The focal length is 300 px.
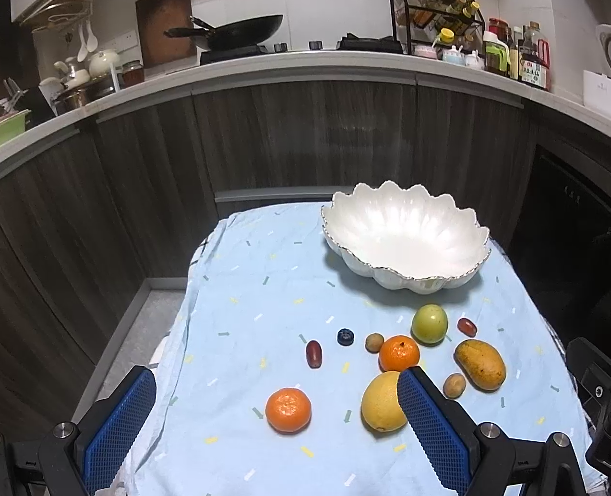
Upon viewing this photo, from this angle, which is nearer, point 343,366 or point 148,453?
point 148,453

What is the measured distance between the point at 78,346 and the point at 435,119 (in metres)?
1.216

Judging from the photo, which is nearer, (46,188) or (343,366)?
(343,366)

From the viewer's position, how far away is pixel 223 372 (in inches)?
12.38

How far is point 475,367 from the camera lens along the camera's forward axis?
0.918 feet

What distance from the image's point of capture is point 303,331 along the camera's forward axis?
1.209ft

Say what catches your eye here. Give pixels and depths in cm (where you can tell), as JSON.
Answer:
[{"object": "blueberry", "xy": [346, 336], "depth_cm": 34.9}, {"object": "spice rack", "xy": [438, 21]}, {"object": "wok", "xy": [232, 35], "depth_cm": 75.2}, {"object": "curved dark wooden kitchen counter", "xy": [280, 102], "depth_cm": 70.5}, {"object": "light blue cloth", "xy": [280, 294], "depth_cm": 42.4}, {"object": "white scalloped bowl", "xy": [405, 246], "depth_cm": 51.0}]

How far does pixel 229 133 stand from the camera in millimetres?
755

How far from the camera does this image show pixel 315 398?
0.288 metres

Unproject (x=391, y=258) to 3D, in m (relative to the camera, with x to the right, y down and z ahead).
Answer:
(0.144, 0.016, 0.481)

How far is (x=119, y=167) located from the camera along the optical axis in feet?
2.623

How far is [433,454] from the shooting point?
0.070m

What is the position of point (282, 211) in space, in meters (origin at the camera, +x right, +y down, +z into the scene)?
(-0.047, -0.078, 0.628)

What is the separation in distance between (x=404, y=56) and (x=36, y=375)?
48.45 inches

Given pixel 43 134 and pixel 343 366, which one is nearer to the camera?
pixel 343 366

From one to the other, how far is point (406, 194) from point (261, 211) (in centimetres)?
30.5

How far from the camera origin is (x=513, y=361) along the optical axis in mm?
299

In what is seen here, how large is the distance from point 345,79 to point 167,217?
70.3 cm
